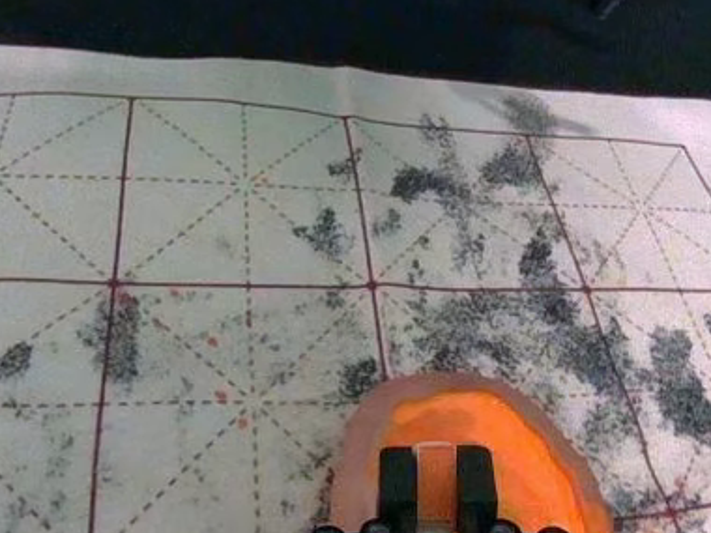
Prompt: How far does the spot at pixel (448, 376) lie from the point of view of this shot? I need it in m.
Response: 0.266 metres

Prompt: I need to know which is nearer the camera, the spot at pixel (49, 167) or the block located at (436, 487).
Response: the block located at (436, 487)

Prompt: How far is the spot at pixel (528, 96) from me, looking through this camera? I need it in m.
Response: 0.401 metres

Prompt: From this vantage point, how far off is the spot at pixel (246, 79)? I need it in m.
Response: 0.361 metres

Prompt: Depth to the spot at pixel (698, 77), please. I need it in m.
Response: 0.448 metres

